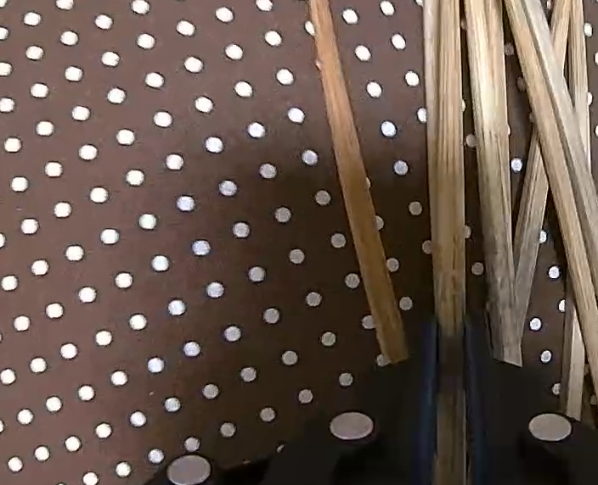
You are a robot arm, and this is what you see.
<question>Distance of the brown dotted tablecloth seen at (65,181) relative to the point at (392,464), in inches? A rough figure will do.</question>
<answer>5</answer>
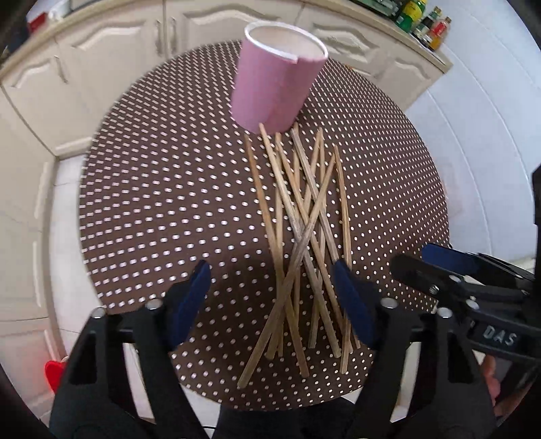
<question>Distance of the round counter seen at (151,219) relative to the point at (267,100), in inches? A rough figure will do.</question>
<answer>7</answer>
